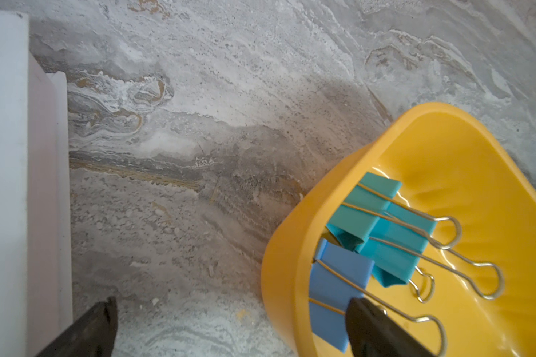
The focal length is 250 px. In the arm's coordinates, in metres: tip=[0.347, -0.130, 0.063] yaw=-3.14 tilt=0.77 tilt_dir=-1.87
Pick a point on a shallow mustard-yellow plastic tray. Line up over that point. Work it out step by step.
Shallow mustard-yellow plastic tray: at (517, 338)
Going straight down, the gripper lands at: (209, 282)
Error right in the image ≈ 0.226 m
Error up in the image ≈ -0.042 m
Image right, in the arm's axes = (cos(yaw), sin(yaw)) = (cos(-3.14), sin(-3.14)) = (-1.000, -0.002)
Image up, in the arm's axes = (-sin(yaw), cos(yaw)) = (0.002, -1.000)
Move = error right · image right + error up · image up = 0.226 · (-1.000, -0.002) + (-0.042) · (0.002, -1.000) = (-0.226, 0.042) m
New position = tip + move = (0.347, -0.130) + (-0.226, 0.042) = (0.121, -0.088) m
Distance to move = √((-0.226)² + 0.042²) = 0.230 m
Lined up already (within 0.02 m)? 0.230 ≥ 0.02, so no
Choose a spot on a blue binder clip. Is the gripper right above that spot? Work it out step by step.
Blue binder clip: at (340, 271)
Going straight down, the gripper lands at: (209, 282)
Error right in the image ≈ 0.073 m
Error up in the image ≈ 0.006 m
Image right, in the arm's axes = (cos(yaw), sin(yaw)) = (cos(-3.14), sin(-3.14)) = (-1.000, -0.002)
Image up, in the arm's axes = (-sin(yaw), cos(yaw)) = (0.002, -1.000)
Move = error right · image right + error up · image up = 0.073 · (-1.000, -0.002) + 0.006 · (0.002, -1.000) = (-0.073, -0.006) m
New position = tip + move = (0.347, -0.130) + (-0.073, -0.006) = (0.274, -0.136) m
Distance to move = √((-0.073)² + (-0.006)²) = 0.073 m
Lined up (within 0.02 m)? 0.073 ≥ 0.02, so no
